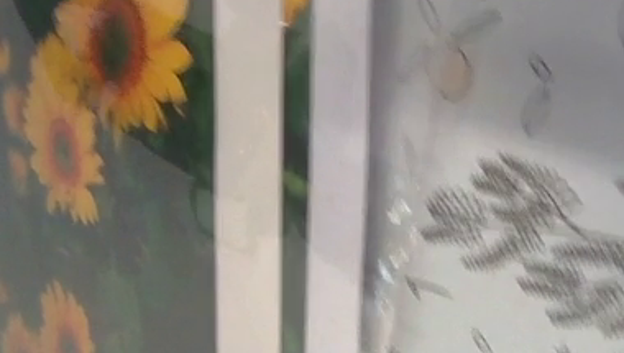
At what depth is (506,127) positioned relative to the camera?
114 millimetres

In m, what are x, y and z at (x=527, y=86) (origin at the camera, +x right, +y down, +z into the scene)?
(0.035, -0.015, 0.110)

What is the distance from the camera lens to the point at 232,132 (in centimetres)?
16.8

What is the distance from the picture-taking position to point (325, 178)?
0.473 feet

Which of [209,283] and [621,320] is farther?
[209,283]

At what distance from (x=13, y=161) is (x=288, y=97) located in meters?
0.174

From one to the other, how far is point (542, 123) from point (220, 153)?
8.7 cm

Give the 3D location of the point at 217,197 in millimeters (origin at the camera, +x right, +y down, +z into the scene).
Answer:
(-22, 5, 177)

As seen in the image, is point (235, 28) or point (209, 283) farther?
point (209, 283)

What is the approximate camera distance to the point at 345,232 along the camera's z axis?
142mm

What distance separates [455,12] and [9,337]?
0.268 m

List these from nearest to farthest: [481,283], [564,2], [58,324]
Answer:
[564,2] → [481,283] → [58,324]

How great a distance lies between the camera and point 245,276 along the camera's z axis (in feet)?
0.564

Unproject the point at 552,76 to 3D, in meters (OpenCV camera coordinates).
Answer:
(0.038, -0.016, 0.106)

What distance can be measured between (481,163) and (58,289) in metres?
0.196

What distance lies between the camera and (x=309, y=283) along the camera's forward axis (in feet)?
0.502

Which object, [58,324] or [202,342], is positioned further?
[58,324]

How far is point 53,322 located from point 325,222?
0.556 feet

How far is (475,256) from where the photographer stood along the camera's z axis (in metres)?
0.124

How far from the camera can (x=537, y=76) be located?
0.108m

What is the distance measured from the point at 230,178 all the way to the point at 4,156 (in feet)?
0.519

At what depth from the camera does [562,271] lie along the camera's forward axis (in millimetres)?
110

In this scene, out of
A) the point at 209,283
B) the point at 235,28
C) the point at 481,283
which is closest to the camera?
the point at 481,283
